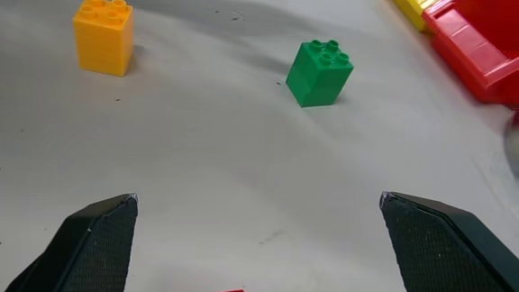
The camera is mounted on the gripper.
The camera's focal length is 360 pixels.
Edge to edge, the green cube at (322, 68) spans 41 millimetres.
